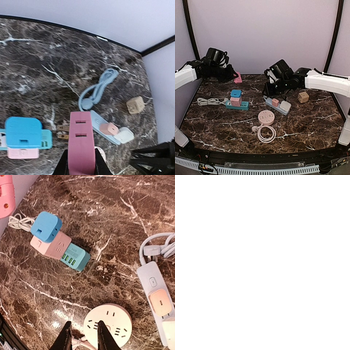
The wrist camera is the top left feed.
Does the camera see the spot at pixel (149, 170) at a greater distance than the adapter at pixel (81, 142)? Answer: yep
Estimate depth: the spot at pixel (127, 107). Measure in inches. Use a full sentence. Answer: The spot at pixel (127, 107) appears at a camera distance of 20.6 in.
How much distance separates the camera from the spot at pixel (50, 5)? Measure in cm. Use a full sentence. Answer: The range from the camera to the spot at pixel (50, 5) is 34.5 cm.
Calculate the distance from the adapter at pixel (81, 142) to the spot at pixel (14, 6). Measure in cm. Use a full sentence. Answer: The segment joining the adapter at pixel (81, 142) and the spot at pixel (14, 6) has a length of 44.6 cm.
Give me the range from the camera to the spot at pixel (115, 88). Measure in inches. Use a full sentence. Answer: The range from the camera to the spot at pixel (115, 88) is 20.2 in.
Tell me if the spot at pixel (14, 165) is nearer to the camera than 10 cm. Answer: nope
